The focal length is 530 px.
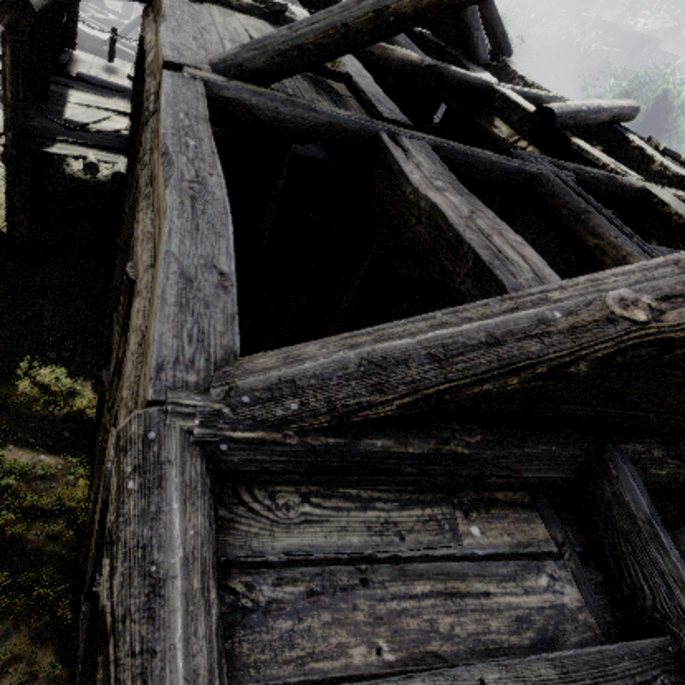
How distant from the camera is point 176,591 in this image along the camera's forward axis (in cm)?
156

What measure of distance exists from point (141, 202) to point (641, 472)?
12.3 feet

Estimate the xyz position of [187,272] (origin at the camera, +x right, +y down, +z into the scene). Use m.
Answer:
(-0.80, -0.35, 2.66)

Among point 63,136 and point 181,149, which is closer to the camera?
point 181,149

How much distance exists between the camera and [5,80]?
8848mm

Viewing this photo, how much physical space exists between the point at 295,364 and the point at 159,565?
916mm

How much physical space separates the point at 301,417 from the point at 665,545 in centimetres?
177

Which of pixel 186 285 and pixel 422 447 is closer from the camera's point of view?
pixel 422 447

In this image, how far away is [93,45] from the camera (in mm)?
28290

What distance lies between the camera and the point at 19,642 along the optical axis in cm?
541

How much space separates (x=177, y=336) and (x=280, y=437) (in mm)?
669

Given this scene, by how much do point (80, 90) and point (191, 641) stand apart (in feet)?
46.5

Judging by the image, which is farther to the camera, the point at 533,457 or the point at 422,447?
the point at 533,457

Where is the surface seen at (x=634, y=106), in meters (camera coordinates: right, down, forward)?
(5.92, -4.78, 12.35)

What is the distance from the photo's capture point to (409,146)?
589cm

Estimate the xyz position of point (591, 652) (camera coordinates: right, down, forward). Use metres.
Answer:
(0.97, 1.23, 2.10)

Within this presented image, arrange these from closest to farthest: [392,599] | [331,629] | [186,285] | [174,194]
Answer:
[331,629], [392,599], [186,285], [174,194]

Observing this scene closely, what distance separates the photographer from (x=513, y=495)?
8.64ft

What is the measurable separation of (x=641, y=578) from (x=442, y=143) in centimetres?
514

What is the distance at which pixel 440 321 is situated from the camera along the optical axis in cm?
222

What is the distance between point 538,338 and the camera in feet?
6.98

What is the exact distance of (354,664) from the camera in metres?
1.79

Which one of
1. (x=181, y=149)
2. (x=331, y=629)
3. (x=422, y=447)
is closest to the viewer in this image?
(x=331, y=629)
